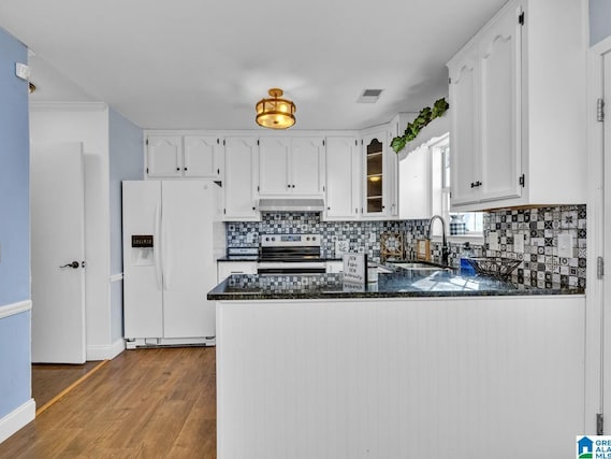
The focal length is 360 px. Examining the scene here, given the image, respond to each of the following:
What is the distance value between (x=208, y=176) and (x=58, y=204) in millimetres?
1594

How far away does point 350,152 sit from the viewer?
14.3 feet

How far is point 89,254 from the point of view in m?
3.34

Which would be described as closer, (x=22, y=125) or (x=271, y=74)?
(x=22, y=125)

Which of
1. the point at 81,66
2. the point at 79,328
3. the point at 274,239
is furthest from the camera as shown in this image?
the point at 274,239

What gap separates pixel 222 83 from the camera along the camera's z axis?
2.87 m

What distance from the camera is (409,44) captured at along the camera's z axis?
2.33m

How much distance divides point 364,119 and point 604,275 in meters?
2.71

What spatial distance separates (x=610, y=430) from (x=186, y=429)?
2.17 meters

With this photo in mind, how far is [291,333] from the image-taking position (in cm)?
172

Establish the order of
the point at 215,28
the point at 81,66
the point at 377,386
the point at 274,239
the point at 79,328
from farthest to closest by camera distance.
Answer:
the point at 274,239, the point at 79,328, the point at 81,66, the point at 215,28, the point at 377,386

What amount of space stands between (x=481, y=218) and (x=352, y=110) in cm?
158

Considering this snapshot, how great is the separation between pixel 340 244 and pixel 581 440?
10.3 feet

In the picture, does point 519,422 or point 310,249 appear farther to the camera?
point 310,249

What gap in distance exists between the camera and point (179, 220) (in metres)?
3.62

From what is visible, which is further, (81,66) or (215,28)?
(81,66)

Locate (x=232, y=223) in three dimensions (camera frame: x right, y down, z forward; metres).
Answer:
(-0.93, -0.08, 4.59)

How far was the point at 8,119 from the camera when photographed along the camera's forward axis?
2.11 m

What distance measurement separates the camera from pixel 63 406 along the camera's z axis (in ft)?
7.97

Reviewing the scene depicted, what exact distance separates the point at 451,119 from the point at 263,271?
8.20 feet

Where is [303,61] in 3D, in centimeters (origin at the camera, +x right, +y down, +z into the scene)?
(-2, -117, 253)

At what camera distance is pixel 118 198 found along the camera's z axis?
141 inches

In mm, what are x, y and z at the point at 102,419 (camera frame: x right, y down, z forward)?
(-1296, 1213, 2266)
